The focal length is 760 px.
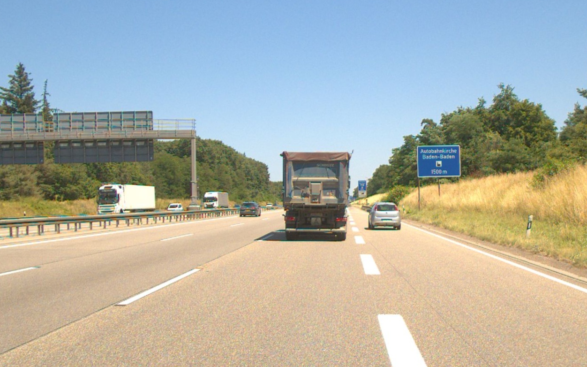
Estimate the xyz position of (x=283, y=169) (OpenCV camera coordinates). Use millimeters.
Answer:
(-349, -476, 27820)

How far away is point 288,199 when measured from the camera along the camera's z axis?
1106 inches

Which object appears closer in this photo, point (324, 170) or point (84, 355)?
point (84, 355)

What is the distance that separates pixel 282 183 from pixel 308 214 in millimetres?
1669

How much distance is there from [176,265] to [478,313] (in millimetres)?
9517

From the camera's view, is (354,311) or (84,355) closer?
(84,355)

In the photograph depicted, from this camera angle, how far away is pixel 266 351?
7771 mm

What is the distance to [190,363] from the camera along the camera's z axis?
23.9 ft

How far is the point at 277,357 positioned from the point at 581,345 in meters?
3.32

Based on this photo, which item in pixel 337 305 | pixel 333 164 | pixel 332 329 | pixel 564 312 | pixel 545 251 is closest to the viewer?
pixel 332 329

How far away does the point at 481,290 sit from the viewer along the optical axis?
43.1 ft

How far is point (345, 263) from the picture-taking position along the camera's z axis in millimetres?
19336

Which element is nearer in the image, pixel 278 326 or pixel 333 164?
pixel 278 326

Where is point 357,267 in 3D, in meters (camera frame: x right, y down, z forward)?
(1.54, 1.91, 18.05)

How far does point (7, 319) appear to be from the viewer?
398 inches

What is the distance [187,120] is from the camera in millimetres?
70944

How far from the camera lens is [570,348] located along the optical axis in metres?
7.89

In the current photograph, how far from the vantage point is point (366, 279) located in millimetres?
15137

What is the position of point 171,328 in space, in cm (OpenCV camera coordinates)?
(-148, 167, 925)

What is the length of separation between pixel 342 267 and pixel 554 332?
9497 millimetres

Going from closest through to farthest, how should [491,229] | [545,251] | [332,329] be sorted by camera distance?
[332,329], [545,251], [491,229]

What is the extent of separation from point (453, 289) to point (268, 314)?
436cm

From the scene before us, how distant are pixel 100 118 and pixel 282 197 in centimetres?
4823
